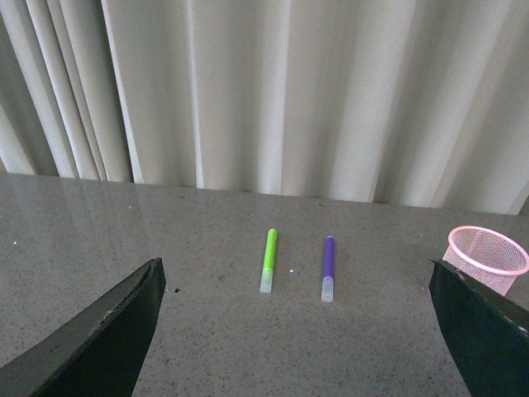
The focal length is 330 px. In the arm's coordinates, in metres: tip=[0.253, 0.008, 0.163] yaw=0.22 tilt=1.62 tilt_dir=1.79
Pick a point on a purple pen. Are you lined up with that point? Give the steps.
Purple pen: pixel (327, 284)
Where the gripper would land if lowered vertically: below the picture
Error right in the picture ~ 0.087 m
Error up in the picture ~ 0.277 m
Picture right, in the arm's axes = (cos(yaw), sin(yaw)) = (cos(0.22), sin(0.22)) = (0.976, 0.218)
Picture up, in the arm's axes = (-sin(yaw), cos(yaw)) = (-0.218, 0.976)
Move = error right * picture right + error up * picture up = 0.087 * (0.976, 0.218) + 0.277 * (-0.218, 0.976) = (0.025, 0.289) m
Goal = tip + move = (0.253, 0.008) + (0.025, 0.289) = (0.278, 0.297) m
Length of the move = sqrt(0.025**2 + 0.289**2) = 0.290 m
Lined up (within 0.02 m)? 0.290 >= 0.02, so no
